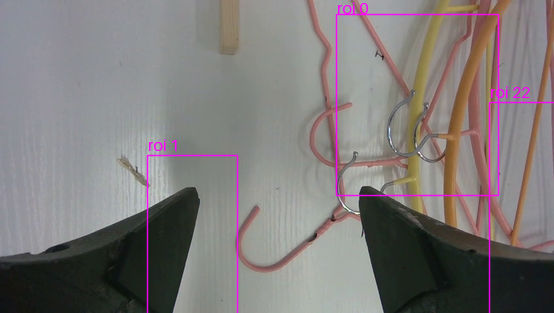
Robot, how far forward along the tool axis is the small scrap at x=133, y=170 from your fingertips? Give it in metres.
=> 0.051
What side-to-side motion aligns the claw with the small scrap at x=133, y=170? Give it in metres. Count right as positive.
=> -0.113
